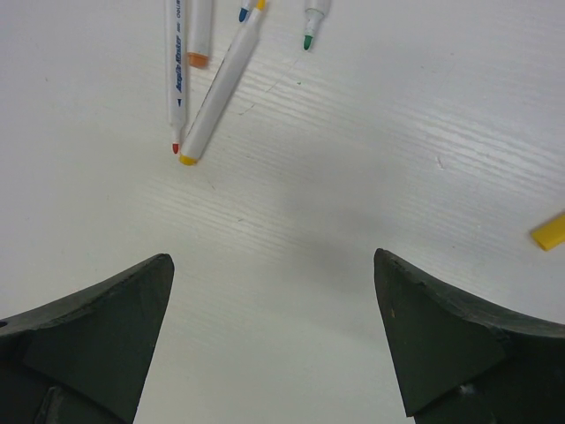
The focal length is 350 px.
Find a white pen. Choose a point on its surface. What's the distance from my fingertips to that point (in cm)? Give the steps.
Where the fingertips would meet: at (271, 259), depth ≈ 14.9 cm
White pen: at (238, 55), depth ≈ 21.5 cm
Ahead = object depth - fingertip depth = 21.5 - 14.9 = 6.6 cm
Right of the fingertips ≈ -2.3 cm
Down from the fingertips ≈ -11.8 cm
Straight-line distance = √(ahead² + right² + down²) = √(6.6² + (-2.3)² + (-11.8)²) = 13.7 cm
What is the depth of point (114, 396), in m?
0.098
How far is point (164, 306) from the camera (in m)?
0.138
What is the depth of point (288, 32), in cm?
20.8
